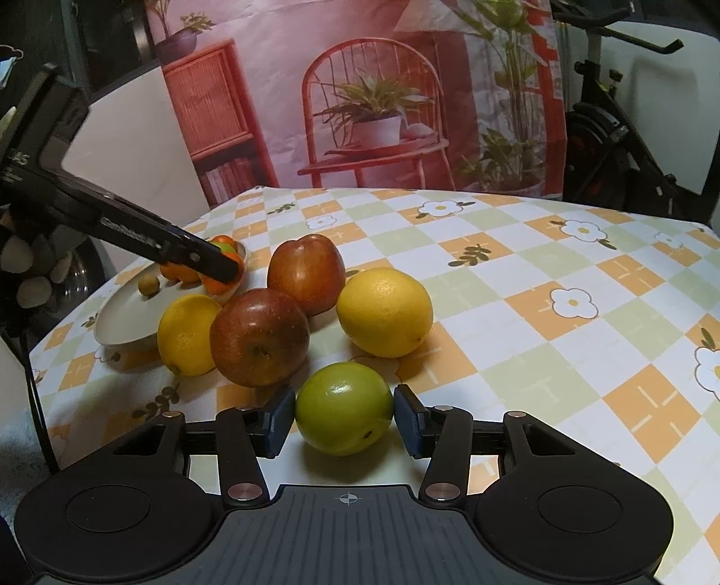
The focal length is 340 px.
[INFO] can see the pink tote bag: no
[INFO] the worktop located at (563, 270) camera distance (centimetres): 24.6
[INFO] lemon position in the image: (385, 312)
